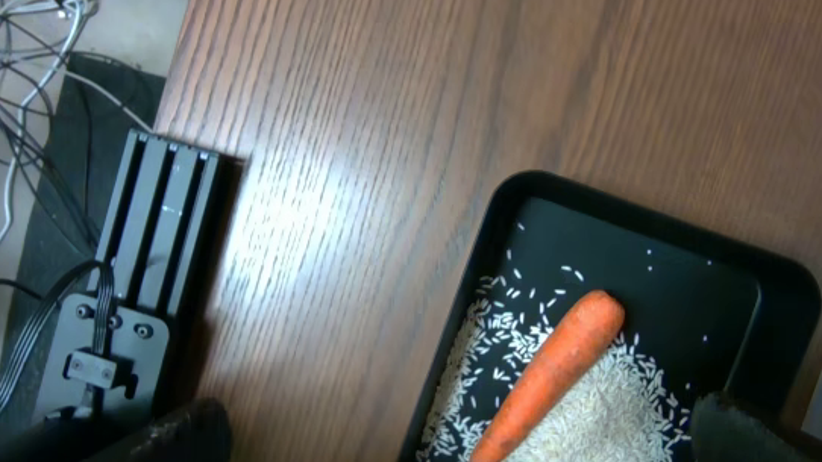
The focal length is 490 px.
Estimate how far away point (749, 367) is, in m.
0.292
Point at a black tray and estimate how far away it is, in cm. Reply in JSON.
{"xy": [722, 302], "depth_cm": 29.8}
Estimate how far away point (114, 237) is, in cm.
29.4
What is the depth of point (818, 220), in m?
0.298
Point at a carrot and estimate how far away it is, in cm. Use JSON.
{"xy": [574, 347], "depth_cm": 28.0}
